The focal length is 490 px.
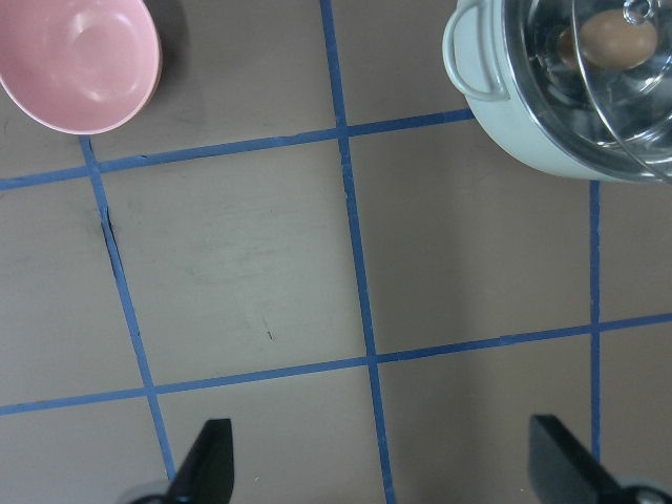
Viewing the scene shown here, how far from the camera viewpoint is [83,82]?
433 mm

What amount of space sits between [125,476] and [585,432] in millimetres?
522

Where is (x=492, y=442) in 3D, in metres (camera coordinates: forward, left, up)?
(0.548, -0.172, -0.216)

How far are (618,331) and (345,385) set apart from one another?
29.8 centimetres

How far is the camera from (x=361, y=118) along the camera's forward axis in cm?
45.8

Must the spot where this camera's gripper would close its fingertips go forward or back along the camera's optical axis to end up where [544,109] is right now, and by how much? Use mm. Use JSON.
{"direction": "forward", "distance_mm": 175}

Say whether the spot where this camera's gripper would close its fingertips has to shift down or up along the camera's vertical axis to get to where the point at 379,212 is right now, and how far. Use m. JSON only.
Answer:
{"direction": "up", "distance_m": 0.097}

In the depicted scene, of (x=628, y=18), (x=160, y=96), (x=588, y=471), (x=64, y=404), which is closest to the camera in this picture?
(x=588, y=471)

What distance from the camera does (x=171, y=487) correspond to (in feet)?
0.372

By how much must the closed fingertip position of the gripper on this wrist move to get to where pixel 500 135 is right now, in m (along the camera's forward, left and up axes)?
(0.249, -0.123, 0.155)

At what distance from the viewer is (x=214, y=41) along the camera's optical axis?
1.436 feet

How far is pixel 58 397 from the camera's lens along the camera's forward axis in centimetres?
52.1

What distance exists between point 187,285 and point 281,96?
0.210m

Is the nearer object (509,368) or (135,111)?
(135,111)

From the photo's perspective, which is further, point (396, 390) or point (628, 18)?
point (396, 390)

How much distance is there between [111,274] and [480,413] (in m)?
0.419

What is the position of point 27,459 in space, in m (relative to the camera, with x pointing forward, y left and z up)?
(0.539, 0.349, -0.233)

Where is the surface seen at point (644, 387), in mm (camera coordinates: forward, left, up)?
(535, -336, -152)

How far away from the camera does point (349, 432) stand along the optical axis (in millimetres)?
540

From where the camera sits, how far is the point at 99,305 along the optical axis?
496mm

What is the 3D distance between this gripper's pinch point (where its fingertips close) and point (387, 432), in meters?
0.409

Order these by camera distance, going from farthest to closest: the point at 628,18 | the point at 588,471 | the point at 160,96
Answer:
the point at 160,96 > the point at 628,18 > the point at 588,471

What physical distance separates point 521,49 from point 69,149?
1.317ft

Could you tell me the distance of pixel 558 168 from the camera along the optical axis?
1.284 ft

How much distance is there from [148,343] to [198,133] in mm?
224

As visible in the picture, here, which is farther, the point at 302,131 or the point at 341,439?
the point at 341,439

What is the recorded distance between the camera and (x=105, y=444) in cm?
53.7
